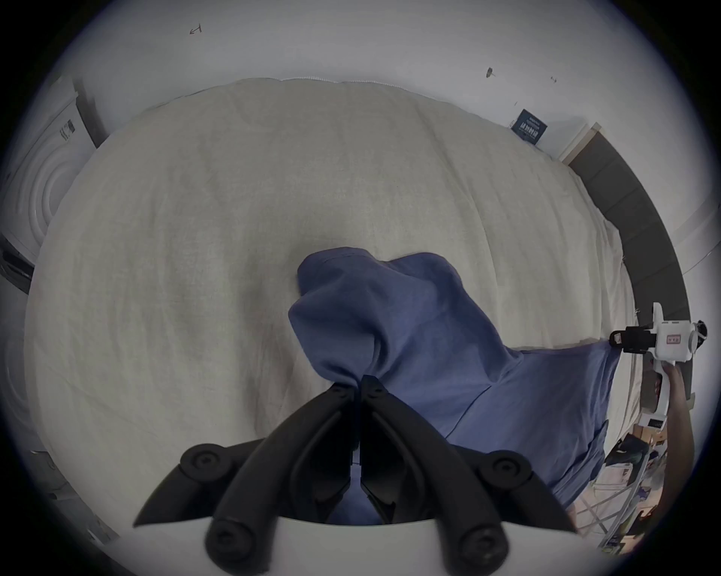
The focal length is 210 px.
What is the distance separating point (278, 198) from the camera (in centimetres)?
20.7

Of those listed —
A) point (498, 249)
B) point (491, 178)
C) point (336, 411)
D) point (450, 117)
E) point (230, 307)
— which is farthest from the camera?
point (450, 117)

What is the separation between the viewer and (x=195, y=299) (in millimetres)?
155

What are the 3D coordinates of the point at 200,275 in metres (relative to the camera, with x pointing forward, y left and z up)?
(0.163, 0.151, 0.012)

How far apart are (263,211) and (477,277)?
0.242m

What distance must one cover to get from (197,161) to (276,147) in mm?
124

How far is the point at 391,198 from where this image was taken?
0.233 metres

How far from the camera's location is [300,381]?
0.152 meters

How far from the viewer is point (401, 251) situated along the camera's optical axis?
8.19 inches

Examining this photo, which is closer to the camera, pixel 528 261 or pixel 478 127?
pixel 528 261

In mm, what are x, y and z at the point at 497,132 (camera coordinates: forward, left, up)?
(460, -432, 495)

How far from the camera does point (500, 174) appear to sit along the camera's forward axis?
12.81 inches

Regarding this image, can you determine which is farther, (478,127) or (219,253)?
(478,127)

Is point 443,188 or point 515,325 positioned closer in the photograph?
point 515,325

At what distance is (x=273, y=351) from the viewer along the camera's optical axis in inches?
6.13

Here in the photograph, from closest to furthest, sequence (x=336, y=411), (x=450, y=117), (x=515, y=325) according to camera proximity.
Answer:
(x=336, y=411)
(x=515, y=325)
(x=450, y=117)

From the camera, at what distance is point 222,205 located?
193 millimetres

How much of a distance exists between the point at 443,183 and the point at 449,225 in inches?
3.22

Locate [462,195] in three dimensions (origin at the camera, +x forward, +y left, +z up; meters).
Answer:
(0.262, -0.144, 0.133)

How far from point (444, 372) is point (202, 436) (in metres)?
0.211

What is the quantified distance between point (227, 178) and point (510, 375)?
401mm

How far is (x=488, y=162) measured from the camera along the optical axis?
0.333m

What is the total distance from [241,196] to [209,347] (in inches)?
6.41
